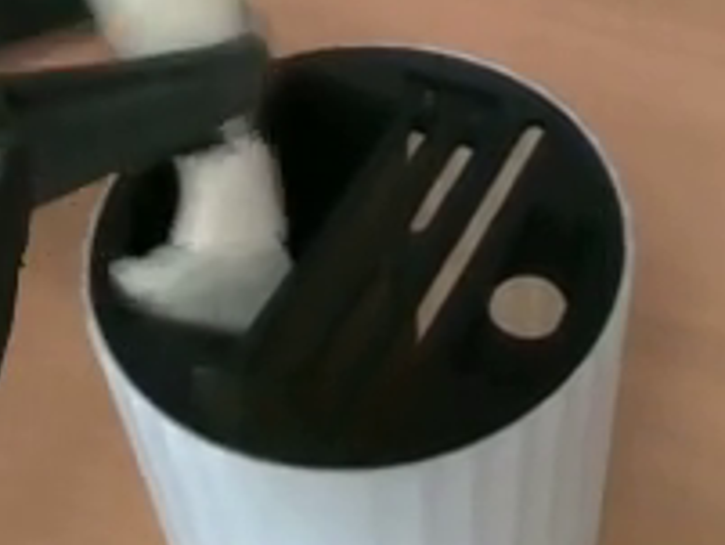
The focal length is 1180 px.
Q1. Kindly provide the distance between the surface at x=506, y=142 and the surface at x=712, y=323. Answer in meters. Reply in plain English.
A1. The surface at x=506, y=142 and the surface at x=712, y=323 are 0.256 meters apart.

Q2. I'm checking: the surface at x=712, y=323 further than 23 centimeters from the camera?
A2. yes

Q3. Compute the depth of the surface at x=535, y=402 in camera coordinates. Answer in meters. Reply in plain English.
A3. In camera coordinates, the surface at x=535, y=402 has a depth of 0.304 meters.

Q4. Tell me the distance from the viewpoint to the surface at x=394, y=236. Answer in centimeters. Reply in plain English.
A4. The surface at x=394, y=236 sits 32.6 centimeters from the camera.

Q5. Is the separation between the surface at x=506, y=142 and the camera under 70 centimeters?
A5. yes

